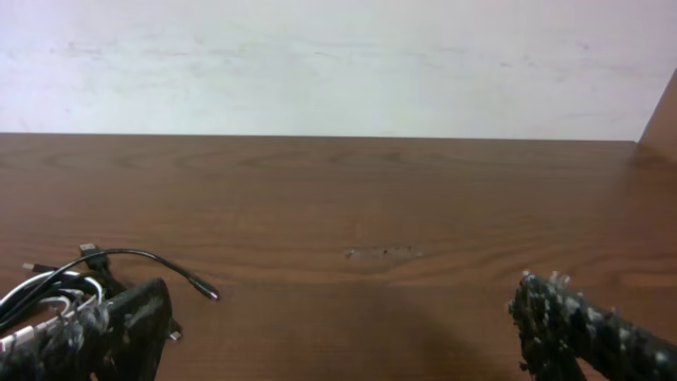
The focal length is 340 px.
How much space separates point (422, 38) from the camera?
522 mm

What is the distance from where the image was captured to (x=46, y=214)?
407mm

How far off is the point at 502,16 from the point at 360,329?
0.490m

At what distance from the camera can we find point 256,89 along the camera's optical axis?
56.3 cm

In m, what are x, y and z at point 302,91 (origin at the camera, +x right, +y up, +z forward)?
(-0.055, 0.160, 0.564)

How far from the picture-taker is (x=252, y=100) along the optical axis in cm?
57.3

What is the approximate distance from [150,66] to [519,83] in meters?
0.598

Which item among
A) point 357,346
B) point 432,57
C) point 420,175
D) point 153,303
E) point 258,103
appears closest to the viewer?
point 153,303

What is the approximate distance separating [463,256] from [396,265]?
0.241 feet

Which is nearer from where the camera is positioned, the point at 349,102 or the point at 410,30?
the point at 410,30

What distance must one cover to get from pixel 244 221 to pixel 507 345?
288mm

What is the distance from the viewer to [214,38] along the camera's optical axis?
523 mm

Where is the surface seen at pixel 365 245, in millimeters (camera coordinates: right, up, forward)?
(32, -60, 370)

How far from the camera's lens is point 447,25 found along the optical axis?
51.2cm

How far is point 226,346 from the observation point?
265 millimetres

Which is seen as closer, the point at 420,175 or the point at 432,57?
the point at 420,175

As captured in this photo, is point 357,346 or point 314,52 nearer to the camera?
point 357,346

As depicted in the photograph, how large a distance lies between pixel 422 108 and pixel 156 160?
43.6 cm

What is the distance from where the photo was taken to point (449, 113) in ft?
1.914

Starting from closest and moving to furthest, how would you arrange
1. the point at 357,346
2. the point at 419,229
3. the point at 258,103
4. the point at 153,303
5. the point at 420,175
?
the point at 153,303 < the point at 357,346 < the point at 419,229 < the point at 420,175 < the point at 258,103

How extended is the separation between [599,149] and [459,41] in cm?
31.4

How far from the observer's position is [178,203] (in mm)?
428

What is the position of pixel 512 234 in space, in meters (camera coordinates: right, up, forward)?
(0.201, -0.051, 0.388)
